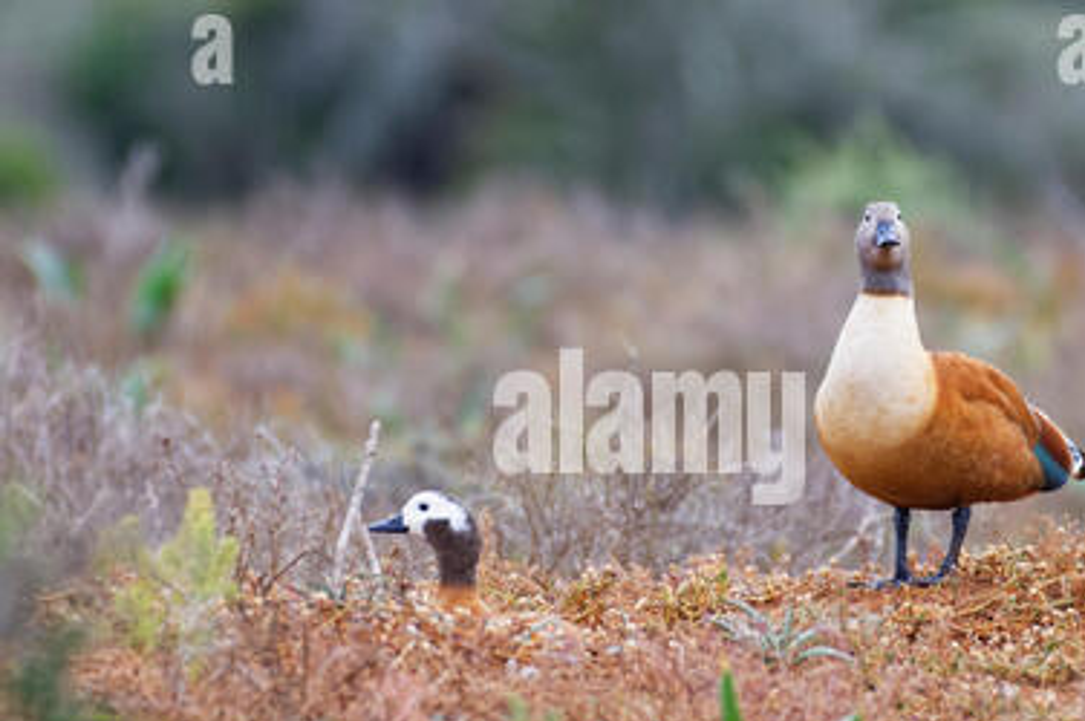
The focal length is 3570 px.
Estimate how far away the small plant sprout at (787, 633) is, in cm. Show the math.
Edge pixels: (711, 619), (853, 659)
Physical size ≈ 37.7 cm
Size in the image = √((853 - 711)² + (659 - 619)²) = 148 px
Depth = focal length · physical size / size in the image = 3570 · 37.7 / 148 = 909.4 cm
